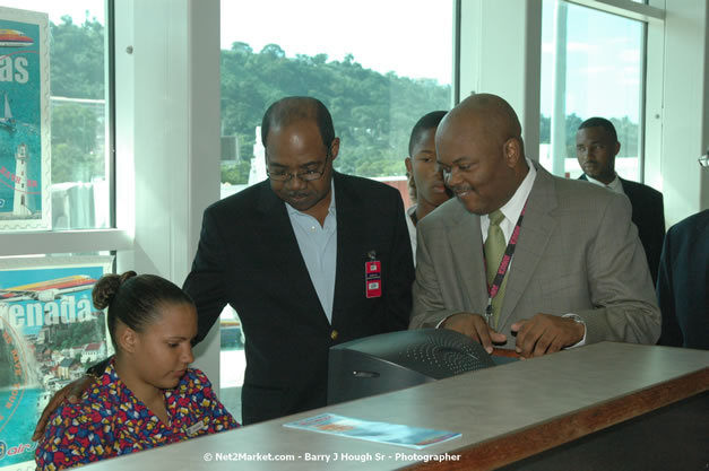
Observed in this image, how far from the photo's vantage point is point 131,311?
7.21 ft

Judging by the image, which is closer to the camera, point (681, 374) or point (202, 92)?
point (681, 374)

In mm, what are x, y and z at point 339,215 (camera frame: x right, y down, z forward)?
(-46, -64, 2561)

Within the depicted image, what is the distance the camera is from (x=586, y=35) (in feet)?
20.6

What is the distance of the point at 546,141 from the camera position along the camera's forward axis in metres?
5.94

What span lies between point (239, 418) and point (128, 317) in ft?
7.25

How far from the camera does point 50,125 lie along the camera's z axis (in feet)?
11.1

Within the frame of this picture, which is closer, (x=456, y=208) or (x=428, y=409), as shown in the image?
(x=428, y=409)

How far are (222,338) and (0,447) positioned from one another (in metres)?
1.05

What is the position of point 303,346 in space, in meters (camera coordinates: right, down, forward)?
(-0.15, 0.33, 2.44)

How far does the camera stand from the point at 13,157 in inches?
128

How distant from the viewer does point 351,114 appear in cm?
471

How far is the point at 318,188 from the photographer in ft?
7.65

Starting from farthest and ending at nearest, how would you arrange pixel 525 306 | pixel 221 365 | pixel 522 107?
pixel 522 107
pixel 221 365
pixel 525 306

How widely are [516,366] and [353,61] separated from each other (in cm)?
340

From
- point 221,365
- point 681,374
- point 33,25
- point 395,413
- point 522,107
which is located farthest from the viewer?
point 522,107

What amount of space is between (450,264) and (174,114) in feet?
5.14

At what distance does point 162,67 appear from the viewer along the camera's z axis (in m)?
3.48

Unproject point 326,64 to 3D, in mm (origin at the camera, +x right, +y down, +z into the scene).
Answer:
(-156, -944, 4484)

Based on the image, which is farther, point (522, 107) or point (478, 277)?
point (522, 107)

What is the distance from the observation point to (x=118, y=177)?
11.9 feet

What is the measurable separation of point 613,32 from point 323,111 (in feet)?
16.4

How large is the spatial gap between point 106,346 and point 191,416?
1.47 m
